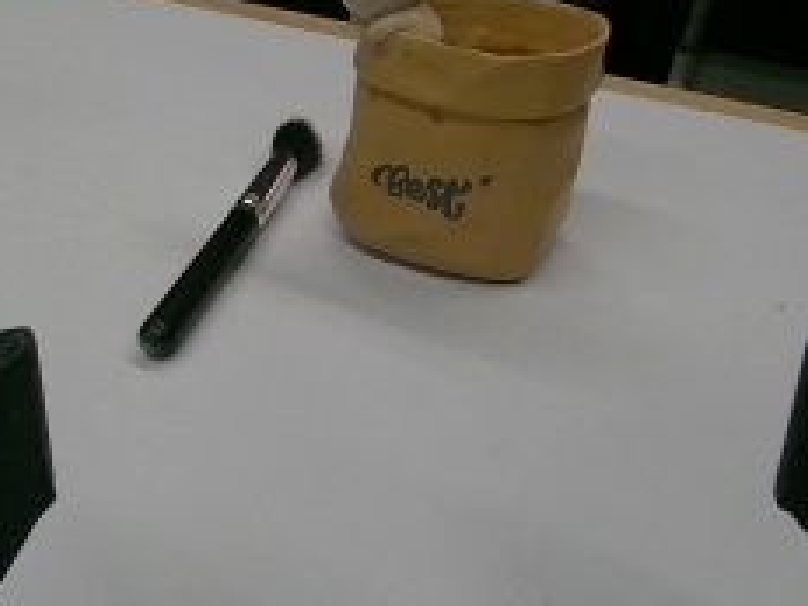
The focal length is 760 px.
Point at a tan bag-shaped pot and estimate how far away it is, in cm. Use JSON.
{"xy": [452, 187], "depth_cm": 23.5}
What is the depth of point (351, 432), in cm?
19.9
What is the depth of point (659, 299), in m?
0.253
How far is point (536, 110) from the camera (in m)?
0.217
